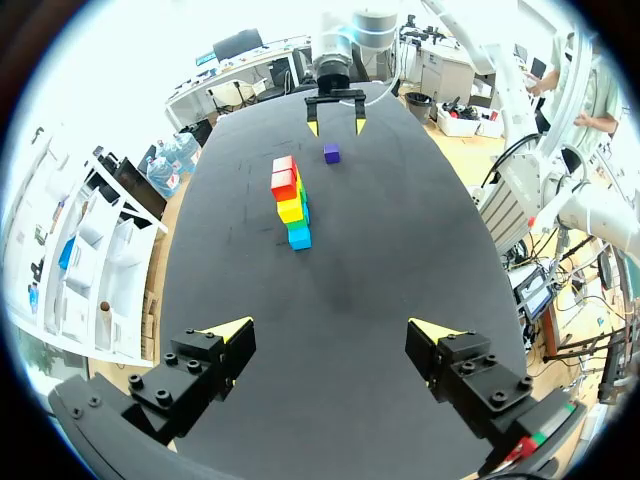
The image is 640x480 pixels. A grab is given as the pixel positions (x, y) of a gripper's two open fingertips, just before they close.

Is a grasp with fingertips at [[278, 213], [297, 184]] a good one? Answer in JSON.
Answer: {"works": false, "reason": "finger_hits_object"}

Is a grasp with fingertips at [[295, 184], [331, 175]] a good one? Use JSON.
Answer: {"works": false, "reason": "finger_hits_object"}

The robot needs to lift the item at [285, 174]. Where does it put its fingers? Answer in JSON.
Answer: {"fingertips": [[270, 197], [305, 190]]}

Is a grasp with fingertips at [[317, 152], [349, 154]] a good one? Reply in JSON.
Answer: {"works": true}

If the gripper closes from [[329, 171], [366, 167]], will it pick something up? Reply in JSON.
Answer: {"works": false, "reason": "misses"}

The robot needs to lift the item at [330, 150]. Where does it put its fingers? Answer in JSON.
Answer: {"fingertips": [[320, 158], [343, 154]]}

